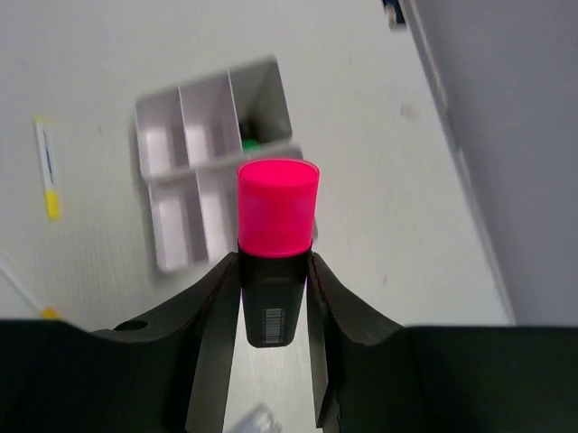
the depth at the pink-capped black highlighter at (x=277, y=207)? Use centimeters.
10.8 centimeters
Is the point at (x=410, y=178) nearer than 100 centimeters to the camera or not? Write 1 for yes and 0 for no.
1
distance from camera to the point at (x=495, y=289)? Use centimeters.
51.7 centimeters
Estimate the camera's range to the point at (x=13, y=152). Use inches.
15.7 inches
